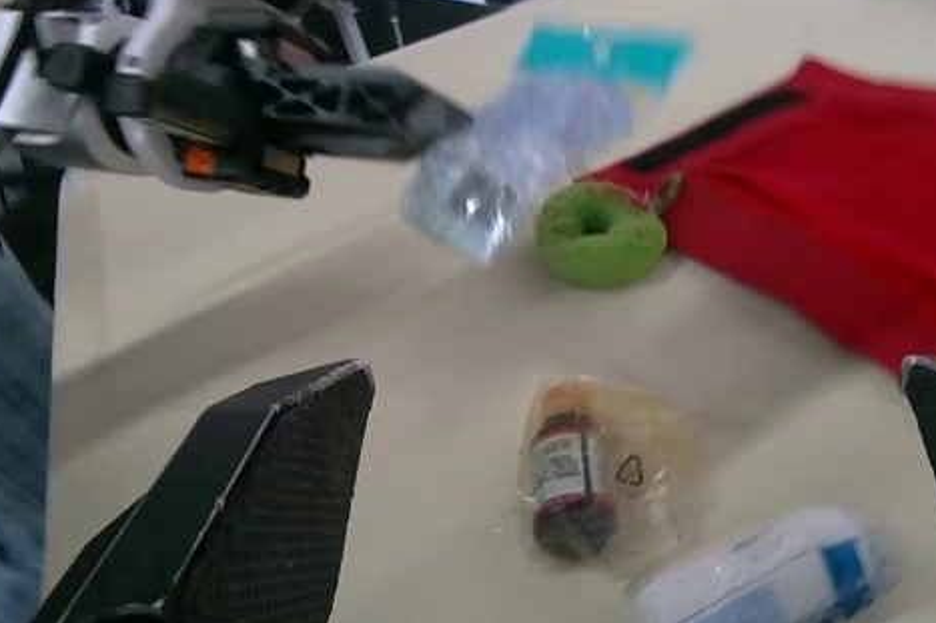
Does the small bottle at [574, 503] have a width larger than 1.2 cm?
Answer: yes
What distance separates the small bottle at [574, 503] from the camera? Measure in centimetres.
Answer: 24.2 cm
